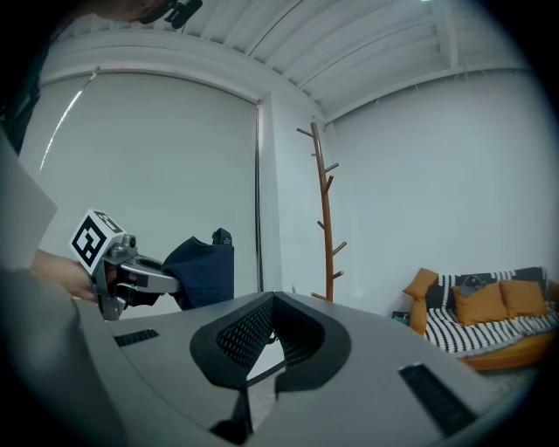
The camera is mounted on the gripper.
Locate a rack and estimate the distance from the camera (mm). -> [325, 217], 554 millimetres
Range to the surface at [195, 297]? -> 148 millimetres
